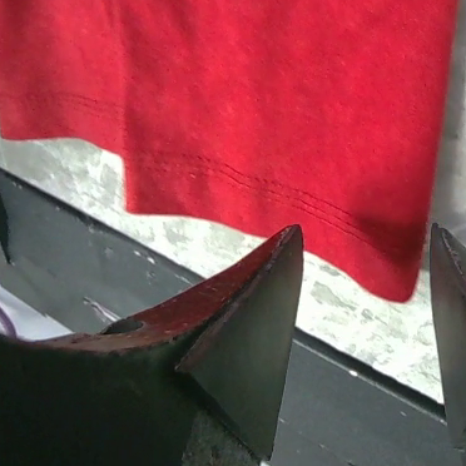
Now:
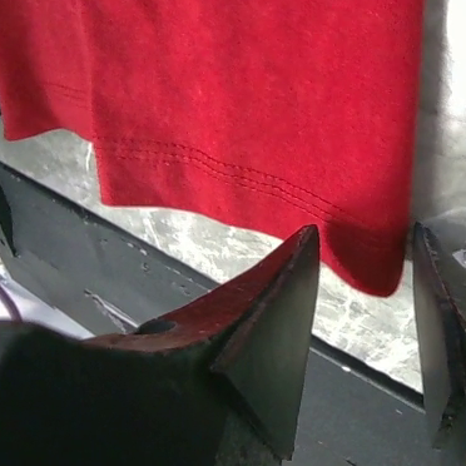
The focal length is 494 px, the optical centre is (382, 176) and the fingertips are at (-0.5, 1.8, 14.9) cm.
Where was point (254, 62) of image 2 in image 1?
[287, 85]
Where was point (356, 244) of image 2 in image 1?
[376, 253]
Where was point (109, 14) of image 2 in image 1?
[147, 35]
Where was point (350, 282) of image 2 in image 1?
[367, 289]
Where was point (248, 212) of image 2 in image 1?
[270, 222]
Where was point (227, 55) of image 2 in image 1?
[260, 78]
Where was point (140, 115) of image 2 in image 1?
[169, 130]
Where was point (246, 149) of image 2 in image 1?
[272, 164]
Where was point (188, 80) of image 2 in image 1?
[219, 99]
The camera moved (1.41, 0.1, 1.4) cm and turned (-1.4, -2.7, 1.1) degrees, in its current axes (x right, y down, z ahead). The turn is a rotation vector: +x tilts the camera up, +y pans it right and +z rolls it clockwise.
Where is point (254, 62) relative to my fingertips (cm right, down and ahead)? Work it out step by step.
Same point in image 1: (287, 85)
Lens distortion: small
Corrected for the turn = (287, 85) rotated by (1.4, 2.7, -1.1) degrees = (309, 75)
Shift in x = 309 - 254 = 55 px
Pixels from centre = 309 - 382 = -73 px
Depth = (focal length * move right - pixels from centre * move ahead) / shift = (494 * 1.41 - (-73) * 1.4) / 55 = (696.54 - (-102.2)) / 55 = 798.74 / 55 = 14.5 cm
Right of the camera = (x - centre x) * depth / focal length = (254 - 382) * 14.5 / 494 = -3.8 cm
Down from the camera = (y - centre y) * depth / focal length = (62 - 176) * 14.5 / 494 = -3.3 cm
Offset = (right, down, depth) - fingertips = (-3.8, -3.3, 14.5) - (-0.5, 1.8, 14.9) = (-3.3, -5.1, -0.4) cm
Between the fingers? no
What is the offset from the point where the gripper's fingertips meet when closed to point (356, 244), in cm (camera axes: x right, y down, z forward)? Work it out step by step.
Same point in image 1: (376, 253)
Lens distortion: small
Corrected for the turn = (376, 253) rotated by (1.4, 2.7, -1.1) degrees = (401, 241)
Shift in x = 401 - 356 = 45 px
Pixels from centre = 401 - 382 = 19 px
Depth = (focal length * move right - pixels from centre * move ahead) / shift = (494 * 1.41 - 19 * 1.4) / 45 = (696.54 - 26.6) / 45 = 669.94 / 45 = 14.9 cm
Right of the camera = (x - centre x) * depth / focal length = (356 - 382) * 14.9 / 494 = -0.8 cm
Down from the camera = (y - centre y) * depth / focal length = (244 - 176) * 14.9 / 494 = 2.1 cm
Offset = (right, down, depth) - fingertips = (-0.8, 2.1, 14.9) - (-0.5, 1.8, 14.9) = (-0.3, 0.3, 0.0) cm
Between the fingers? yes
